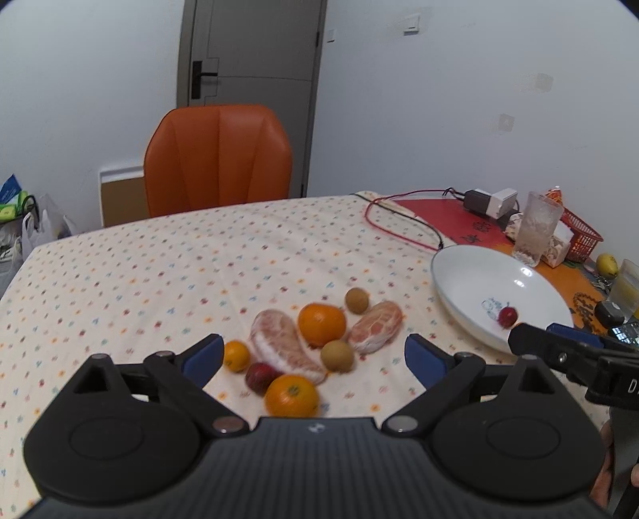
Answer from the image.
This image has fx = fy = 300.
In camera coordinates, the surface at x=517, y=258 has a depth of 462 millimetres.
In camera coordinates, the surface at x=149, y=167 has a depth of 763 millimetres.
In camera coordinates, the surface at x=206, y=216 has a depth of 476 millimetres.
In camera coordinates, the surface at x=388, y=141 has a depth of 1267 millimetres.
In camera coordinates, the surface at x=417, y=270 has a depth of 393 millimetres.
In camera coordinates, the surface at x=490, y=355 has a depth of 265 millimetres.
